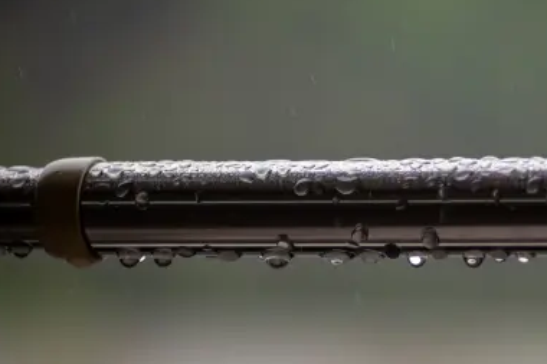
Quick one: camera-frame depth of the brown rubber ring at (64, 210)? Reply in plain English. The depth is 31.8 centimeters.
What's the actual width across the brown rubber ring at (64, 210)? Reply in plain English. My estimate is 1.1 centimeters.
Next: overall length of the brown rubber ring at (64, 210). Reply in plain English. It comes to about 2.8 centimeters.
